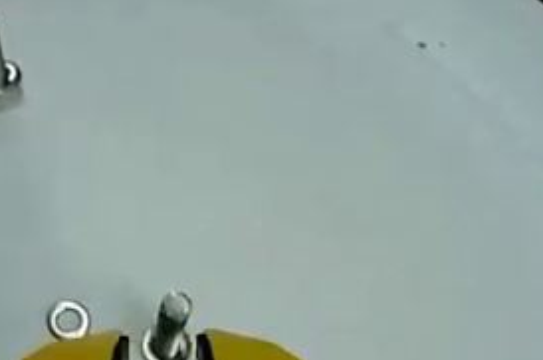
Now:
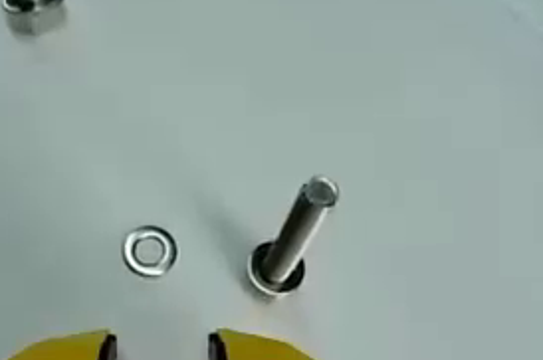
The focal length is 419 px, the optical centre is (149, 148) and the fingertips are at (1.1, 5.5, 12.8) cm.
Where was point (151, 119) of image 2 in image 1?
[84, 205]
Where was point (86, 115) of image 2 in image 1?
[29, 197]
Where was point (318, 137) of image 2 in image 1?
[254, 218]
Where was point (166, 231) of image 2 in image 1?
[84, 306]
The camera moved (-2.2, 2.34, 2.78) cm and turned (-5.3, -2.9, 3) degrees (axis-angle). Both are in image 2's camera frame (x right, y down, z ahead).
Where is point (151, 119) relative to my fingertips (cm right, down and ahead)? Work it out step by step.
Same point in image 1: (84, 205)
Lens distortion: small
Without the rotation = (84, 205) rotated by (5.3, 2.9, -3) degrees = (108, 168)
Disparity in y = 168 − 119 = 49 px
Pixels from centre = 168 − 148 = 20 px
Depth = (focal length × move down − pixels from centre × move ahead) ÷ disparity = (419 × 2.34 − 20 × 2.78) ÷ 49 = (980.46 − 55.6) ÷ 49 = 924.86 ÷ 49 = 18.9 cm
Right of the camera = (x − centre x) × depth ÷ focal length = (151 − 149) × 18.9 ÷ 419 = 0.1 cm
Down from the camera = (y − centre y) × depth ÷ focal length = (119 − 148) × 18.9 ÷ 419 = -1.3 cm
From the fingertips = (right, down, depth) − fingertips = (0.1, -1.3, 18.9) − (1.1, 5.5, 12.8) = (-1.0, -6.8, 6.1) cm
If I closed now, would that point be between the fingertips? no
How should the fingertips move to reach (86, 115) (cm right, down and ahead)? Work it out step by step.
Same point in image 1: (29, 197)
Lens distortion: small
Without the rotation = (29, 197) rotated by (5.3, 2.9, -3) degrees = (54, 163)
Disparity in y = 163 − 115 = 48 px
Pixels from centre = 163 − 148 = 15 px
Depth = (focal length × move down − pixels from centre × move ahead) ÷ disparity = (419 × 2.34 − 15 × 2.78) ÷ 48 = (980.46 − 41.7) ÷ 48 = 938.76 ÷ 48 = 19.6 cm
Right of the camera = (x − centre x) × depth ÷ focal length = (86 − 149) × 19.6 ÷ 419 = -2.9 cm
Down from the camera = (y − centre y) × depth ÷ focal length = (115 − 148) × 19.6 ÷ 419 = -1.5 cm
From the fingertips = (right, down, depth) − fingertips = (-2.9, -1.5, 19.6) − (1.1, 5.5, 12.8) = (-4.0, -7.0, 6.8) cm
If I closed now, would that point be between the fingertips? no
